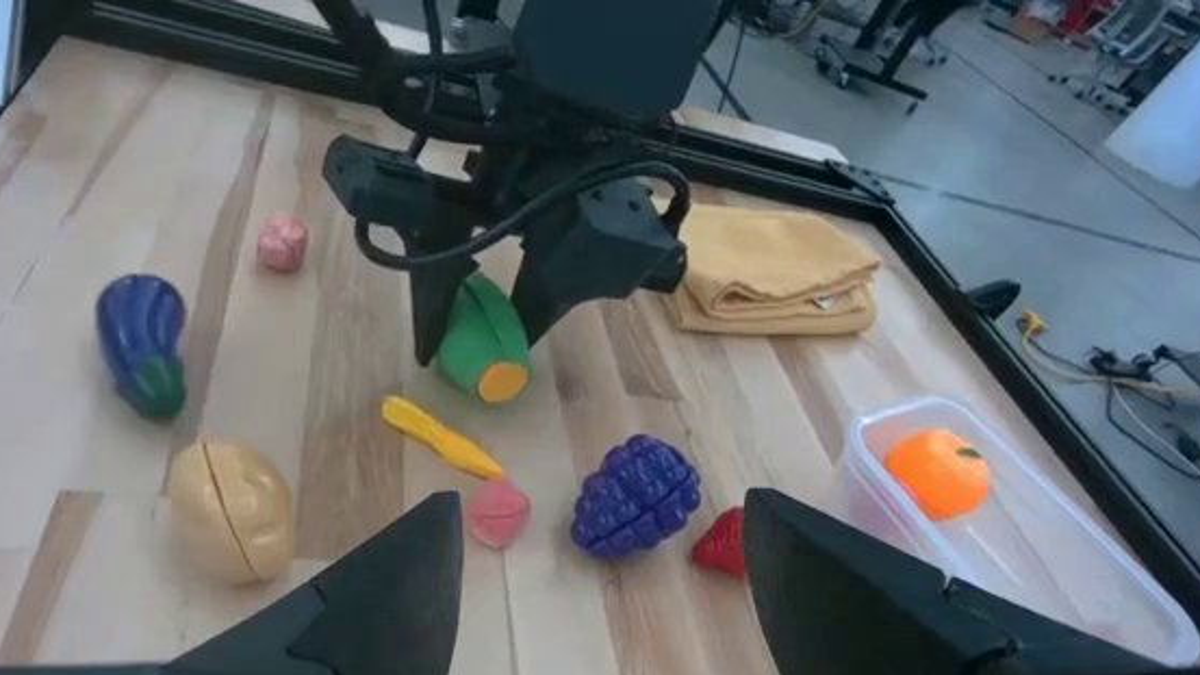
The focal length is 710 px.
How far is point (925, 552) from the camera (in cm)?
34.4
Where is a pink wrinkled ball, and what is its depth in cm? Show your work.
Position in the image: (283, 239)
Edge pixels: (275, 269), (288, 216)
Span in pixels = √((288 − 275)² + (269 − 216)²) = 55 px
Real span ≈ 3.0 cm
Distance = focal length × real span / span in pixels = 710 × 3.0 / 55 = 38.7 cm
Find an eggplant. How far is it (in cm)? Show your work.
Position in the image: (137, 302)
Edge pixels: (103, 347), (176, 347)
Span in pixels = 176 − 103 = 73 px
Real span ≈ 3.1 cm
Distance = focal length × real span / span in pixels = 710 × 3.1 / 73 = 30.2 cm
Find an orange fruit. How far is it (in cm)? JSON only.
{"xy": [938, 467], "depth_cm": 39.2}
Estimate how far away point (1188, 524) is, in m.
2.142
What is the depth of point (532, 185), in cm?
30.6
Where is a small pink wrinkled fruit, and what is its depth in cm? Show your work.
Position in the image: (500, 506)
Edge pixels: (475, 536), (519, 491)
Span in pixels = √((519 − 475)² + (536 − 491)²) = 63 px
Real span ≈ 2.8 cm
Distance = focal length × real span / span in pixels = 710 × 2.8 / 63 = 31.6 cm
